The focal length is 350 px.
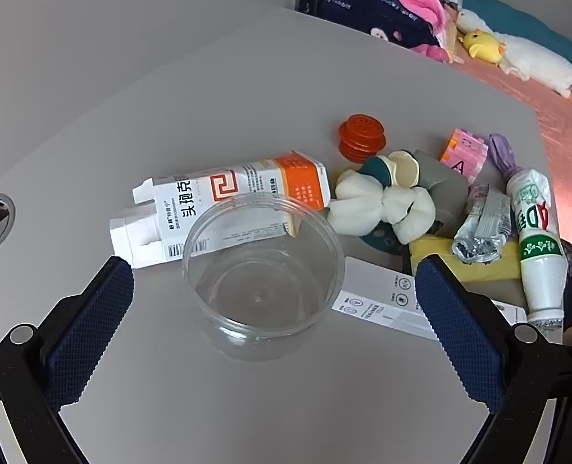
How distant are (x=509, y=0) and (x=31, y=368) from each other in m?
3.276

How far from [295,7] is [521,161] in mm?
500

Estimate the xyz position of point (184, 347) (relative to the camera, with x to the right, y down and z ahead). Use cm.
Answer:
(-5.9, 7.1, 19.3)

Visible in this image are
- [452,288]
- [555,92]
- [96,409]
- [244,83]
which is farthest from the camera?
[555,92]

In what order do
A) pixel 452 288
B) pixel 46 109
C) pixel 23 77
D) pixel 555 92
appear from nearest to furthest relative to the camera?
pixel 452 288
pixel 23 77
pixel 46 109
pixel 555 92

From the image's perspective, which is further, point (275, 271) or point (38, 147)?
point (38, 147)

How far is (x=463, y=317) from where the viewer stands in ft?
0.262

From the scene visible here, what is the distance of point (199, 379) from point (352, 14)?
0.680 metres

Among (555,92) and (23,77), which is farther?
(555,92)

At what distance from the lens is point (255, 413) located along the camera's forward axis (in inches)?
6.95

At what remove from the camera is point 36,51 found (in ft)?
0.667

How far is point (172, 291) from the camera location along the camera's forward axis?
213 millimetres

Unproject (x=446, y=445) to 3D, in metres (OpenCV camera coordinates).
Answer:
(0.099, 0.139, 0.170)

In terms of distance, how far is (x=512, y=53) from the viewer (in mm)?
1226

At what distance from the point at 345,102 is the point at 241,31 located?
223mm

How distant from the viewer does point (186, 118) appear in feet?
1.023

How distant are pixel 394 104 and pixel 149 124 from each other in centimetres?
27.7

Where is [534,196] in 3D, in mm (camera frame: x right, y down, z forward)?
(208, -20, 235)

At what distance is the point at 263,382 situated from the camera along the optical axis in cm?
18.8

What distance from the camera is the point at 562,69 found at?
3.803ft

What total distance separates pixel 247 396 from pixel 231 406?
11 mm

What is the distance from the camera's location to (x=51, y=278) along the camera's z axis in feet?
0.647

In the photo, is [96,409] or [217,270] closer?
[96,409]
